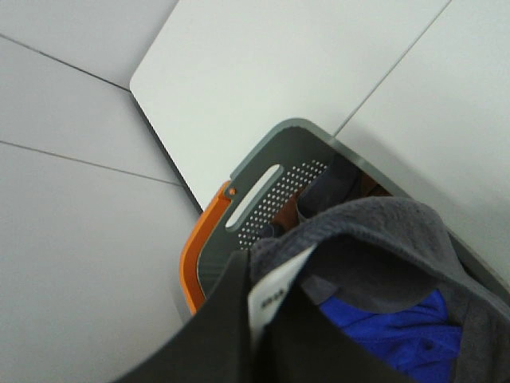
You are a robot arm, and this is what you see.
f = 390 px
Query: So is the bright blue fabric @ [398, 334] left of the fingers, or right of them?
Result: The bright blue fabric @ [398, 334]? right.
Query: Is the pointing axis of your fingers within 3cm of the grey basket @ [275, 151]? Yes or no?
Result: No.
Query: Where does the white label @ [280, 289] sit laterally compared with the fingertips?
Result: About 0.6cm to the right.
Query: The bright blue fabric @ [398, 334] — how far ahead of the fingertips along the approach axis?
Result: Around 23.5cm forward.
